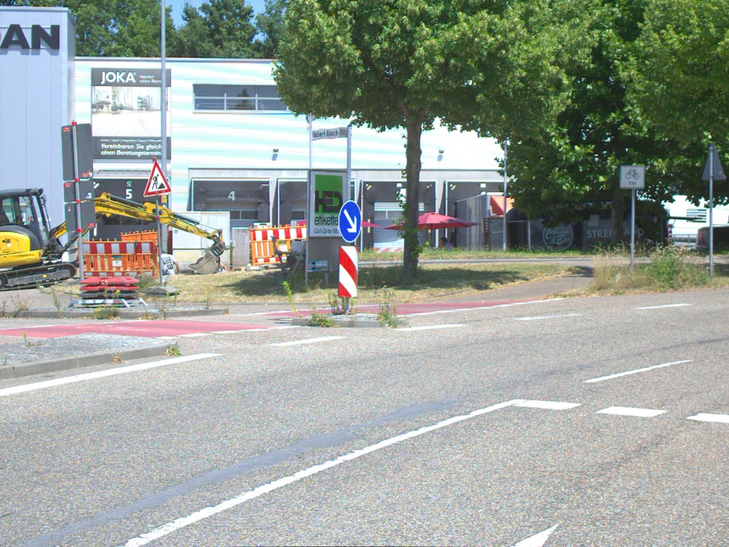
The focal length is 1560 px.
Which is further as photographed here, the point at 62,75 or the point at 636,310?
the point at 62,75

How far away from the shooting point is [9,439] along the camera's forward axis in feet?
36.1

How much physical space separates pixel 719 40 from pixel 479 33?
5.59m

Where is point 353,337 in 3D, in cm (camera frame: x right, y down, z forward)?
(-14, 80, 1973)

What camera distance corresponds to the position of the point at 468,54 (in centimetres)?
3073

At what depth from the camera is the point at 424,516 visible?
8.49 meters

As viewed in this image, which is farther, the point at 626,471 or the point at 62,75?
the point at 62,75

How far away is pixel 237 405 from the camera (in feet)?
43.5

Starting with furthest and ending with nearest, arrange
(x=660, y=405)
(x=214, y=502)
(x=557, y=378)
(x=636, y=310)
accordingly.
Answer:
(x=636, y=310) > (x=557, y=378) > (x=660, y=405) > (x=214, y=502)

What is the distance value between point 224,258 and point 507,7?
1094 cm

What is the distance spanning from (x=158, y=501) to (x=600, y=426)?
4702 millimetres

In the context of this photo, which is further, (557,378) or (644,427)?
(557,378)

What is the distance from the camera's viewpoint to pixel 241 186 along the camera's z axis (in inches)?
2734

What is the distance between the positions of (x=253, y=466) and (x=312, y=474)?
431 mm

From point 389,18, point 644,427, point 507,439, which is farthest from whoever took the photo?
point 389,18

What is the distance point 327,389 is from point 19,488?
18.5 ft

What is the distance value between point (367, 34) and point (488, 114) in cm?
286

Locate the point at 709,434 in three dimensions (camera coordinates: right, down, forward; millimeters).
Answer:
(2639, 1224, 12006)

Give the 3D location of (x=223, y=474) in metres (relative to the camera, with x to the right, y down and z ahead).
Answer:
(-0.87, 1.23, 9.67)

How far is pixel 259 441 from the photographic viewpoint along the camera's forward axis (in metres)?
11.1

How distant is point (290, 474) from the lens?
9.76 m

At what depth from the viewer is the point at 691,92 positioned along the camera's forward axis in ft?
110

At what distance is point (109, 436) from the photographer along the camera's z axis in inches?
441
